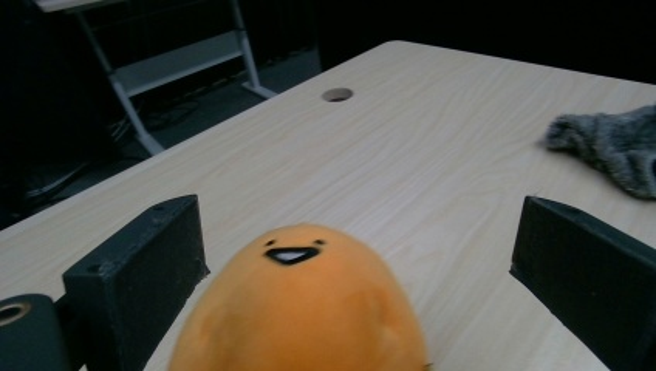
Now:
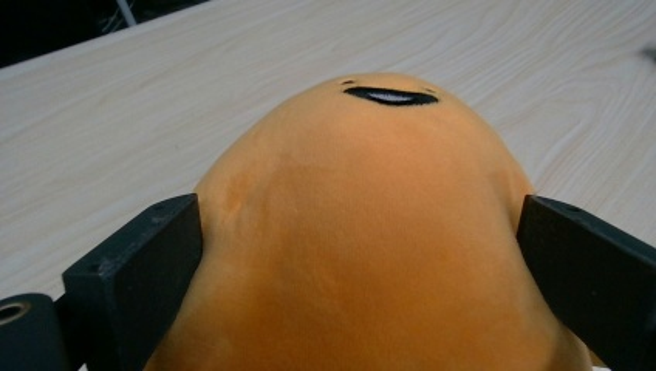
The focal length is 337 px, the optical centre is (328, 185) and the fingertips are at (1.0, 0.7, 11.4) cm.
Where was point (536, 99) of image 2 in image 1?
[455, 193]
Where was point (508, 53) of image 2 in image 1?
[436, 154]
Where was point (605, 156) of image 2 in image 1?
[505, 238]
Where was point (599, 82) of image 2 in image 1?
[504, 173]
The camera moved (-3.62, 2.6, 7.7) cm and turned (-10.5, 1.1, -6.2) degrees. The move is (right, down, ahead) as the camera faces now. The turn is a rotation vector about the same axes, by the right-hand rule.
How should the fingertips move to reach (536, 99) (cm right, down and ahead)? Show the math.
Match in image 1: (455, 193)
Lens distortion: small
With the camera's turn undone = (455, 193) rotated by (10.5, -1.1, 6.2) degrees = (450, 145)
Shift in x = 450 − 536 = -86 px
Pixels from centre = 450 − 328 = 122 px
Depth = (focal length × move right − pixels from centre × move ahead) ÷ shift = (337 × (-3.62) − 122 × 7.7) ÷ (-86) = (-1219.94 − 939.4) ÷ (-86) = -2159.34 ÷ (-86) = 25.1 cm
Right of the camera = (x − centre x) × depth ÷ focal length = (536 − 328) × 25.1 ÷ 337 = 15.5 cm
Down from the camera = (y − centre y) × depth ÷ focal length = (99 − 185) × 25.1 ÷ 337 = -6.4 cm
Offset = (right, down, depth) − fingertips = (15.5, -6.4, 25.1) − (1.0, 0.7, 11.4) = (14.5, -7.1, 13.7) cm
Between the fingers? no
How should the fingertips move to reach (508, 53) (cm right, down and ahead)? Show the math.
Match in image 1: (436, 154)
Lens distortion: small
With the camera's turn undone = (436, 154) rotated by (10.5, -1.1, 6.2) degrees = (438, 102)
Shift in x = 438 − 508 = -70 px
Pixels from centre = 438 − 328 = 110 px
Depth = (focal length × move right − pixels from centre × move ahead) ÷ shift = (337 × (-3.62) − 110 × 7.7) ÷ (-70) = (-1219.94 − 847) ÷ (-70) = -2066.94 ÷ (-70) = 29.5 cm
Right of the camera ≈ 15.9 cm
Down from the camera ≈ -11.8 cm
Offset = (right, down, depth) − fingertips = (15.9, -11.8, 29.5) − (1.0, 0.7, 11.4) = (14.9, -12.5, 18.1) cm
Between the fingers? no
